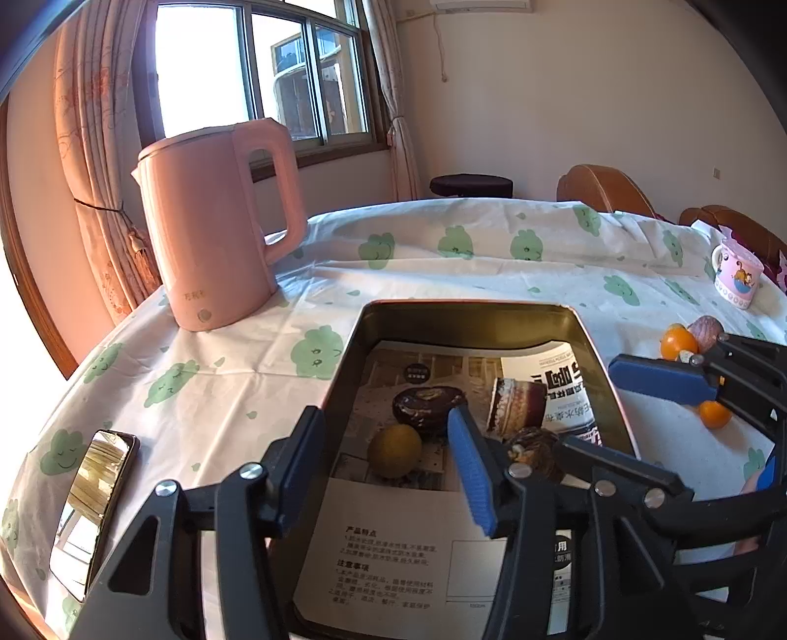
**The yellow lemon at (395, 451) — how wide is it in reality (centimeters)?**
Approx. 2.7 cm

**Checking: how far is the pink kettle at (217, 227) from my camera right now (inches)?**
Approx. 10.1 in

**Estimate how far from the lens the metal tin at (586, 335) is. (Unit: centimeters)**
Approx. 15.7 cm

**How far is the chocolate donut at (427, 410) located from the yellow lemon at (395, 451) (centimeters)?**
Approx. 2.8 cm

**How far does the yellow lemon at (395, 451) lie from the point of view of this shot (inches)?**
Approx. 5.4 in

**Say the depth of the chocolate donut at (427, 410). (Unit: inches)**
Approx. 6.0 in

